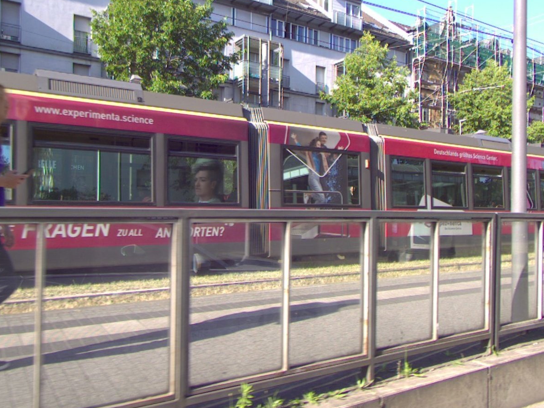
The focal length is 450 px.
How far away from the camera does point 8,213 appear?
1574 mm

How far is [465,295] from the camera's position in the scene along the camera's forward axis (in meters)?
5.08

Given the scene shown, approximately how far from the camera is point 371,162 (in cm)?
1115

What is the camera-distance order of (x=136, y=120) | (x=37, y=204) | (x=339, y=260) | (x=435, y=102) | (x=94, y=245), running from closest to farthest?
(x=37, y=204)
(x=94, y=245)
(x=136, y=120)
(x=339, y=260)
(x=435, y=102)

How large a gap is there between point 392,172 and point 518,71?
776 centimetres

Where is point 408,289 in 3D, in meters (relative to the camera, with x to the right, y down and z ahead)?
(1.50, 0.91, 5.23)

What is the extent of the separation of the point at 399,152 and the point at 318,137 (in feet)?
9.13

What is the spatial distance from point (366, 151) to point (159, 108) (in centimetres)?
518

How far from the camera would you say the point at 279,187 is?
956 centimetres

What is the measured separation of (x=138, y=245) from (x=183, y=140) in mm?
2026

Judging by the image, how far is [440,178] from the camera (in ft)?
41.3

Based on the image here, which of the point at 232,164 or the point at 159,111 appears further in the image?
the point at 232,164

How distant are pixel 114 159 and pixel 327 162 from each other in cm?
478

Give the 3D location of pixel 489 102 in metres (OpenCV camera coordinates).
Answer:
(17.09, -7.76, 37.95)

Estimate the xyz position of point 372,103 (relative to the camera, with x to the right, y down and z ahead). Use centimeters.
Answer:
(673, -657, 3161)

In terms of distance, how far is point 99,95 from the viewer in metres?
7.46

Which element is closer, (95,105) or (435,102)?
(95,105)

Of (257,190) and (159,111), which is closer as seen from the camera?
(159,111)

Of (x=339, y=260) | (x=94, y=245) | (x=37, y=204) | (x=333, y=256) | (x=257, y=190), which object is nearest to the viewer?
(x=37, y=204)

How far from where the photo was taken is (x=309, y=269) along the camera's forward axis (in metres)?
8.98

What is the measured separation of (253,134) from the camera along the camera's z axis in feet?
29.9

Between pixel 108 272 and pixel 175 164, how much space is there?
225cm

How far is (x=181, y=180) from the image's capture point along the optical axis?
8.17m
